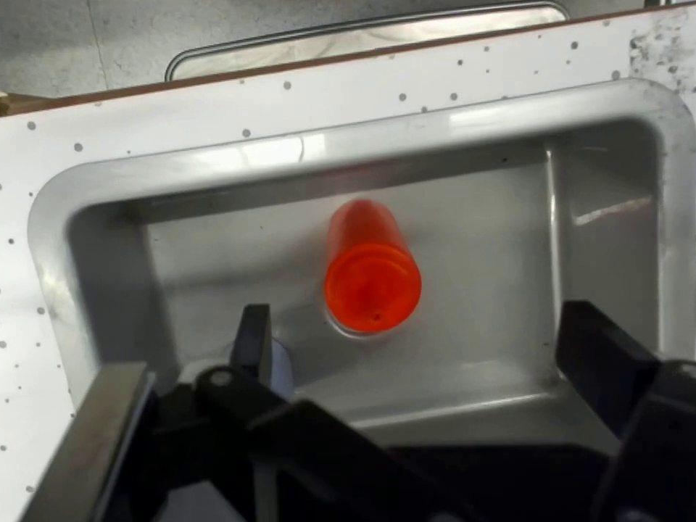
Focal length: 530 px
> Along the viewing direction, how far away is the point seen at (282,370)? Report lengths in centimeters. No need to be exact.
27 centimetres
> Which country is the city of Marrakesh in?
Marrakesh is in Morocco.
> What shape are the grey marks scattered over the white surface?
Most of them are small round dots.
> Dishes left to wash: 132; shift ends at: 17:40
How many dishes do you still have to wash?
I still have 132 dishes to wash.
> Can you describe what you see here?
A bright red-orange cup-like object sits in a metal sink set into a white speckled countertop, with dark gripper fingers in the foreground.
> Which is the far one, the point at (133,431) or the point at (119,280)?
The point at (119,280)
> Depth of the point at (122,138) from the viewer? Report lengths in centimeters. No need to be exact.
19 centimetres
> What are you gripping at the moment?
I don't appear to be gripping anything, as my fingers are wide apart.
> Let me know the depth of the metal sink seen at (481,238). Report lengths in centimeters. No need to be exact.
27 centimetres
